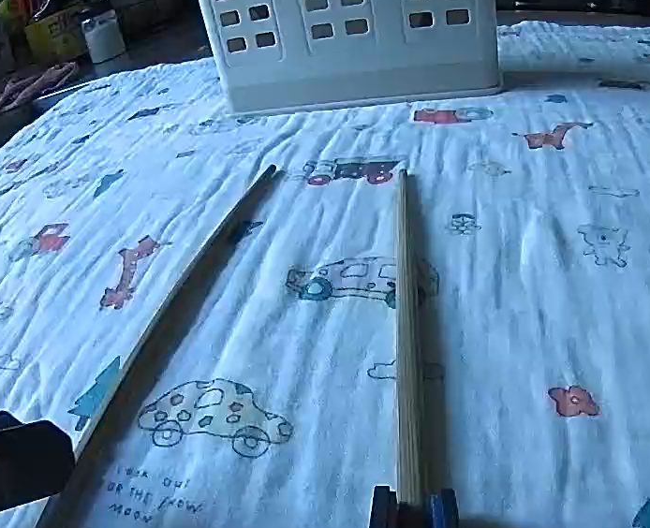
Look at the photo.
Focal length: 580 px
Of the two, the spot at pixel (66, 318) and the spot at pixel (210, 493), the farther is the spot at pixel (66, 318).
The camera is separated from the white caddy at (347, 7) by 33.4 centimetres.
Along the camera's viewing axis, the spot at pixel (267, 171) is 28.9 centimetres out.
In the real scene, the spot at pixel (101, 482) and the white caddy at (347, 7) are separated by 29.7 centimetres, point to point.
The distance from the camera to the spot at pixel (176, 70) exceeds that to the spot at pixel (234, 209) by 34.4 centimetres.
